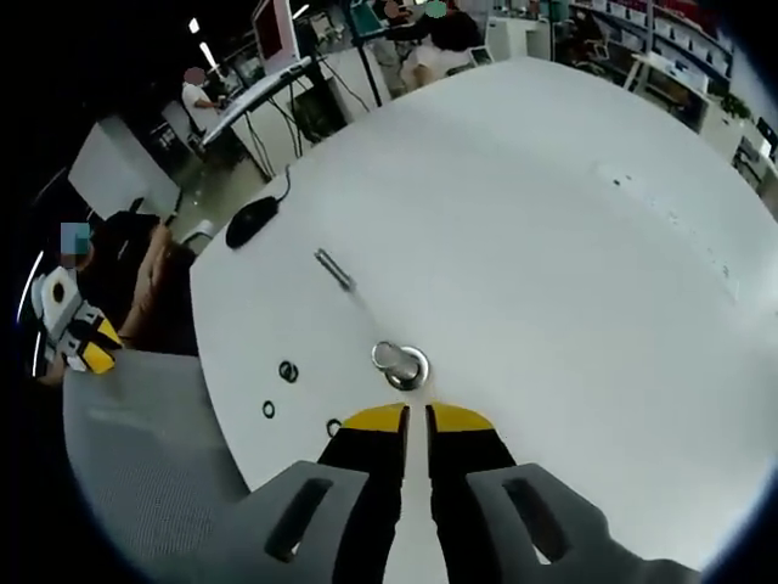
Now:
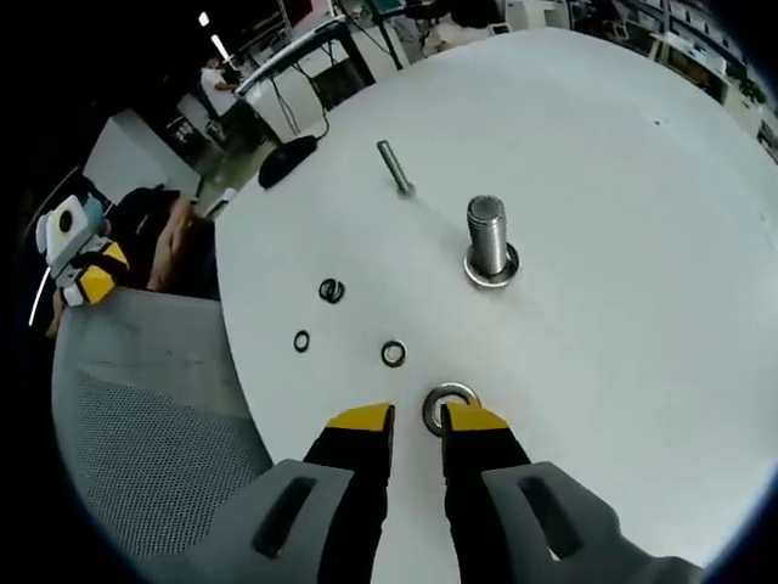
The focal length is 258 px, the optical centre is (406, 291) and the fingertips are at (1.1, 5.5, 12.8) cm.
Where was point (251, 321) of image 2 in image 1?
[226, 383]
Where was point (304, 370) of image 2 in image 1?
[273, 431]
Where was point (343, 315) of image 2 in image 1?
[301, 392]
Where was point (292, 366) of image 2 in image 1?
[263, 427]
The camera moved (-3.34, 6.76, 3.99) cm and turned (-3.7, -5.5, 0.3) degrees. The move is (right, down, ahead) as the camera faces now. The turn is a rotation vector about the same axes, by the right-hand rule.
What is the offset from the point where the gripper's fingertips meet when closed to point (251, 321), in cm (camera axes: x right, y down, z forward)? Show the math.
Same point in image 1: (226, 383)
Lens distortion: too large to triangulate
Estimated depth ≈ 23.5 cm
Right of the camera ≈ -16.4 cm
Down from the camera ≈ 3.3 cm
From the fingertips = (right, down, depth) - fingertips = (-16.4, 3.3, 23.5) - (1.1, 5.5, 12.8) = (-17.5, -2.2, 10.7) cm
Is that point where the fingertips would close? no
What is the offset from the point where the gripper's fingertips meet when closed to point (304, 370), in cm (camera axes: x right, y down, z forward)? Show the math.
Same point in image 1: (273, 431)
Lens distortion: too large to triangulate
Estimated depth ≈ 18.9 cm
Right of the camera ≈ -8.2 cm
Down from the camera ≈ 6.4 cm
From the fingertips = (right, down, depth) - fingertips = (-8.2, 6.4, 18.9) - (1.1, 5.5, 12.8) = (-9.3, 0.9, 6.1) cm
Is that point where the fingertips would close? no
